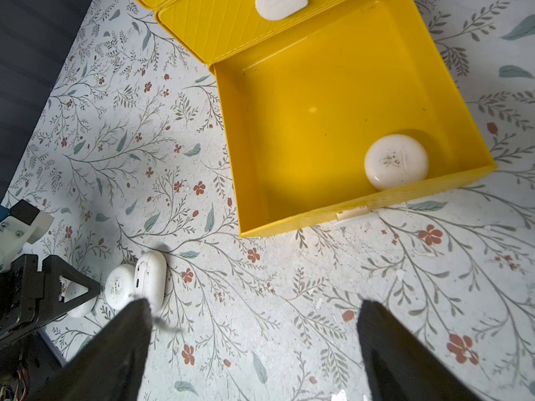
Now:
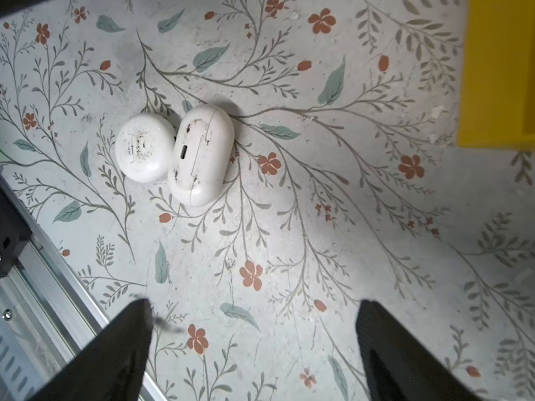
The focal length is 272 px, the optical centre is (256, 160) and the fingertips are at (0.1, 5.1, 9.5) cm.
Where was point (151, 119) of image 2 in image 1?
[122, 267]
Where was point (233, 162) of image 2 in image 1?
[169, 280]
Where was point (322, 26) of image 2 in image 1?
[200, 190]
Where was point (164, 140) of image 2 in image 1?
[129, 279]
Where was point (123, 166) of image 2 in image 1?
[110, 302]
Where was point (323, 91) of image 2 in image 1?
[206, 225]
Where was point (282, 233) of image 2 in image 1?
[199, 319]
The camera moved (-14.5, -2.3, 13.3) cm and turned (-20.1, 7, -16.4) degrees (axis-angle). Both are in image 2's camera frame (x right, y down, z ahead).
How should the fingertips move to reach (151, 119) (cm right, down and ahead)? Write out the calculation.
In image 1: (122, 267)
Lens distortion: small
Corrected for the turn = (122, 267) rotated by (20.1, -7, 16.4) degrees = (74, 125)
Shift in x = 74 − 151 = -77 px
Pixels from centre = 74 − 256 = -182 px
Depth = (focal length × move right − pixels from centre × move ahead) / shift = (272 × (-14.5) − (-182) × 13.3) / (-77) = (-3944 − (-2420.6)) / (-77) = -1523.4 / (-77) = 19.8 cm
Right of the camera ≈ -7.6 cm
Down from the camera ≈ -2.8 cm
Offset = (right, down, depth) − fingertips = (-7.6, -2.8, 19.8) − (0.1, 5.1, 9.5) = (-7.7, -7.9, 10.3) cm
Would closing now pinch that exact spot? no
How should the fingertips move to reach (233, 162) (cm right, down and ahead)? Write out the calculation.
In image 1: (169, 280)
Lens distortion: small
Corrected for the turn = (169, 280) rotated by (20.1, -7, 16.4) degrees = (122, 149)
Shift in x = 122 − 233 = -111 px
Pixels from centre = 122 − 256 = -134 px
Depth = (focal length × move right − pixels from centre × move ahead) / shift = (272 × (-14.5) − (-134) × 13.3) / (-111) = (-3944 − (-1782.2)) / (-111) = -2161.8 / (-111) = 19.5 cm
Right of the camera = (x − centre x) × depth / focal length = (233 − 256) × 19.5 / 272 = -1.6 cm
Down from the camera = (y − centre y) × depth / focal length = (162 − 160) × 19.5 / 272 = 0.1 cm
Offset = (right, down, depth) − fingertips = (-1.6, 0.1, 19.5) − (0.1, 5.1, 9.5) = (-1.7, -5.0, 10.0) cm
Would closing now pinch that exact spot? no
